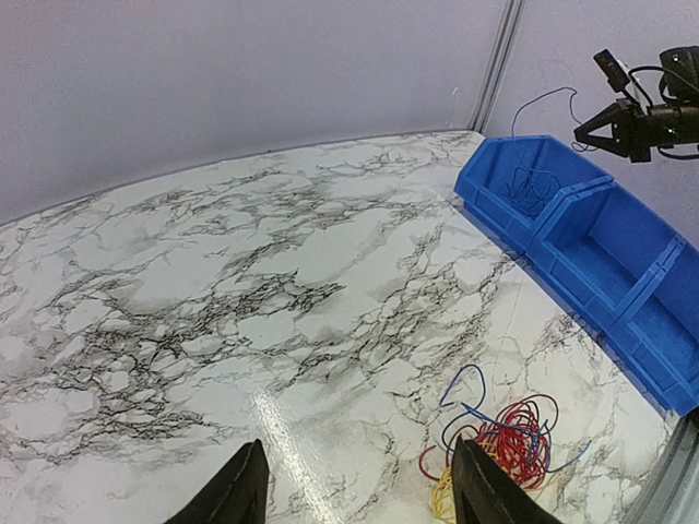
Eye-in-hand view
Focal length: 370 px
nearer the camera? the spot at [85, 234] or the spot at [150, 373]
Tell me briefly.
The spot at [150, 373] is the nearer one.
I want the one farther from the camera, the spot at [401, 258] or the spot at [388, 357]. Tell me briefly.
the spot at [401, 258]
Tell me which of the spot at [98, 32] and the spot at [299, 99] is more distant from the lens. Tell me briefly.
The spot at [299, 99] is the farther one.
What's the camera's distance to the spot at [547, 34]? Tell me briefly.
The depth is 62.6 cm.
